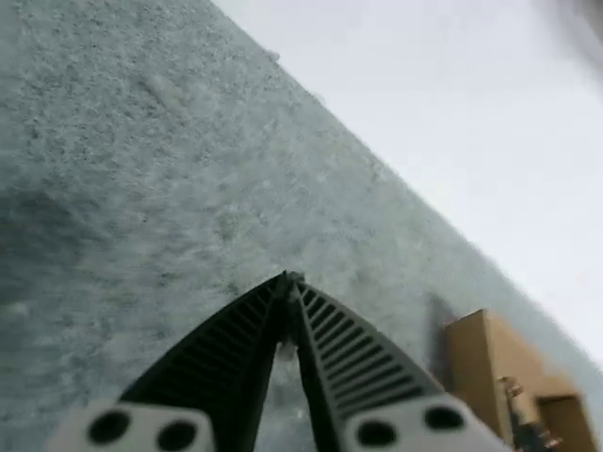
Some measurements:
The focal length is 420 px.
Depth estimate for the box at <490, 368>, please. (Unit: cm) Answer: approximately 31.4 cm
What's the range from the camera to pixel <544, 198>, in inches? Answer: approximately 18.3 in
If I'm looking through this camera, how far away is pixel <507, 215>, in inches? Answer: approximately 19.2 in
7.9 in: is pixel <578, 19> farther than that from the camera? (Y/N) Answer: Y
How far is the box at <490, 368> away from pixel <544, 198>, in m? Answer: approximately 0.238 m
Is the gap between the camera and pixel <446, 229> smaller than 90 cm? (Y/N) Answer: Y
